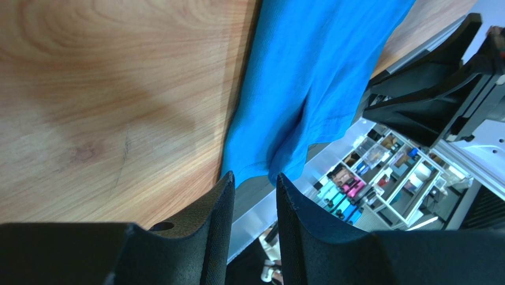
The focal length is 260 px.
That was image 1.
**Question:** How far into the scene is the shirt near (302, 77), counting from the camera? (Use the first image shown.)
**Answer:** 16 centimeters

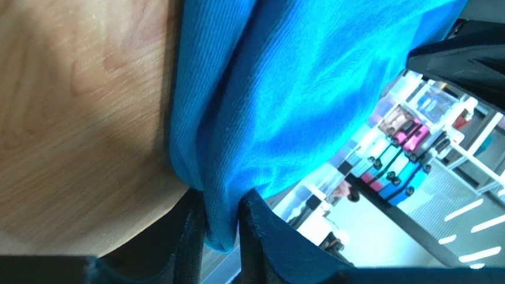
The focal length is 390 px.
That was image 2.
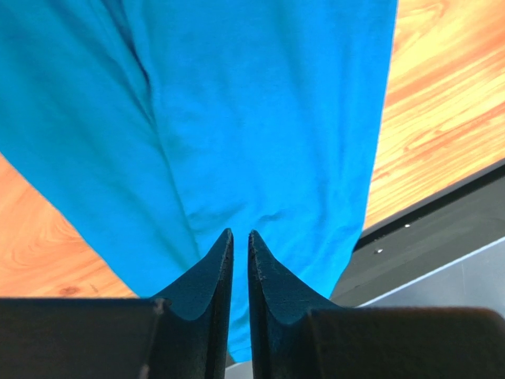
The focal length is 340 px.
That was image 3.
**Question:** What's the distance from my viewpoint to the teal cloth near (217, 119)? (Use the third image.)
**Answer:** 19 centimeters

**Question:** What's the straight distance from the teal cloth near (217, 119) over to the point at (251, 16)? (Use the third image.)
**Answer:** 6 centimeters

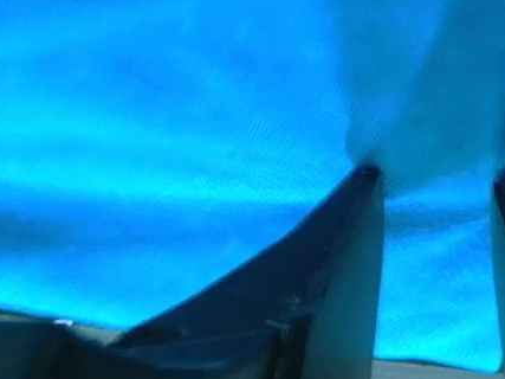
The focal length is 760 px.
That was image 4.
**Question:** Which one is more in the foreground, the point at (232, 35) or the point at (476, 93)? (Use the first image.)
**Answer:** the point at (232, 35)

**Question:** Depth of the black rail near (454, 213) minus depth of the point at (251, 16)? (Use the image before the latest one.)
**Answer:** 17 centimeters

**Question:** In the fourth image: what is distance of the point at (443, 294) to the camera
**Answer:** 18 centimeters

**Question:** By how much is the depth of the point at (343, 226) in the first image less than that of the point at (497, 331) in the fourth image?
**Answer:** 11 centimeters

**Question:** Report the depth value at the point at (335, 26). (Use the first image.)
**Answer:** 15 centimeters

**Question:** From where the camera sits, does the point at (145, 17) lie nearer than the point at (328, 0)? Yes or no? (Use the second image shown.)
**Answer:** yes

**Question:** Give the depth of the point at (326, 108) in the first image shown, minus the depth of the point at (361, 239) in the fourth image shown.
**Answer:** 12 centimeters

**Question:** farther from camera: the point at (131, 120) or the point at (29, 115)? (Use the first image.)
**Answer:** the point at (131, 120)

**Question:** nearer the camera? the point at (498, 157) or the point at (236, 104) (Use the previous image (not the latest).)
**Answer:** the point at (236, 104)

